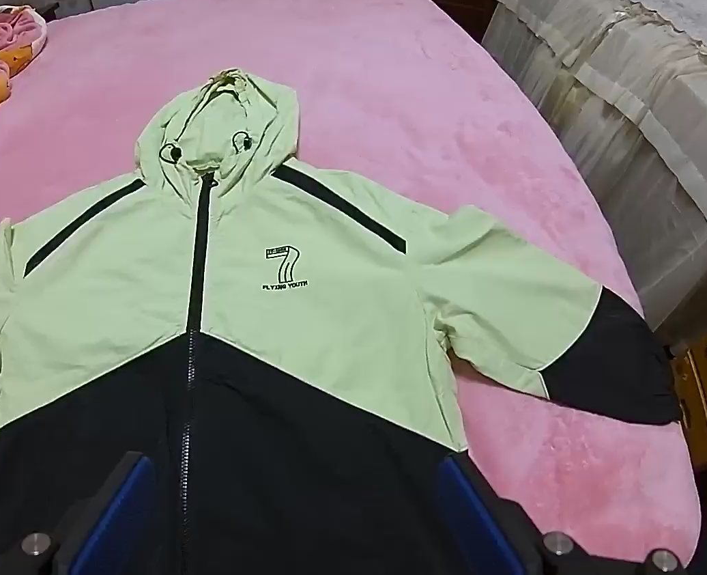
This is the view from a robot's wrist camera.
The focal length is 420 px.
(1) What's the depth of the point at (136, 47) in this frame?
[1] 14.9 inches [2] 32.2 inches
Solution: 2
(2) What's the depth of the point at (424, 306) in this frame?
[1] 29.3 inches [2] 17.1 inches [3] 50.3 inches
Solution: 2
(3) What's the depth of the jacket at (227, 310) in this frame?
[1] 69.1 inches [2] 16.4 inches [3] 33.6 inches
Solution: 2
(4) What's the depth of the point at (600, 130) in this frame?
[1] 73.7 inches [2] 40.3 inches [3] 134.6 inches [4] 245.8 inches
Solution: 2
